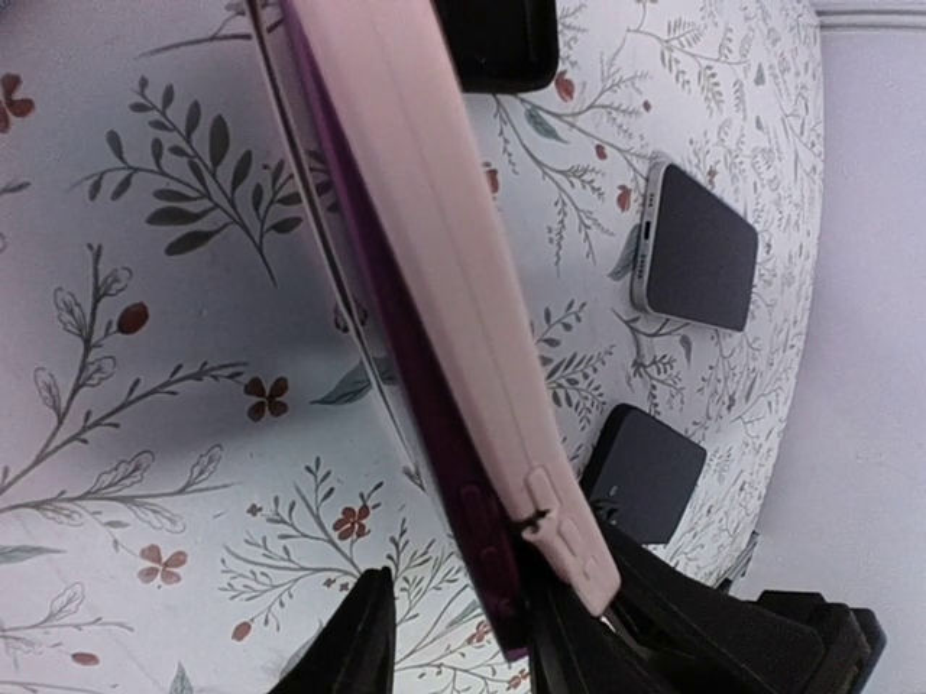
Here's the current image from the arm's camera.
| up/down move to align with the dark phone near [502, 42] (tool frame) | up by 0.112 metres |
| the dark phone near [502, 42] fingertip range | 0.147 metres |
